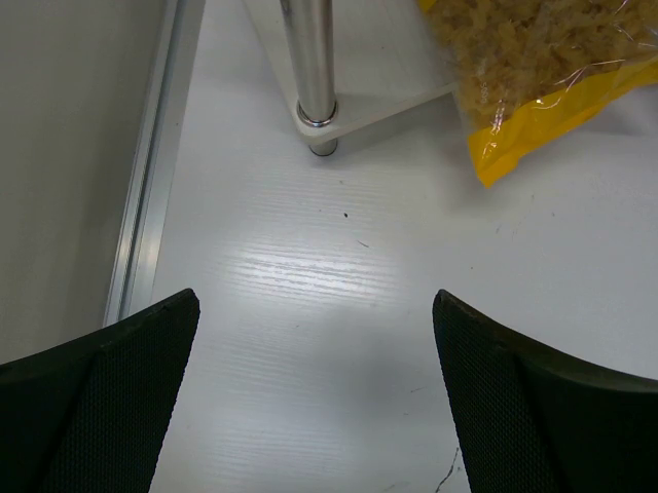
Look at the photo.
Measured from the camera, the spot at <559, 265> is 34 centimeters away.
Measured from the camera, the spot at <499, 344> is 9 centimeters away.
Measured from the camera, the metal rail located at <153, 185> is 36 centimeters away.
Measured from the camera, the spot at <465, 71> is 26 centimeters away.
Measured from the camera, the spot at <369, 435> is 32 centimeters away.
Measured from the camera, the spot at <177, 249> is 34 centimeters away.
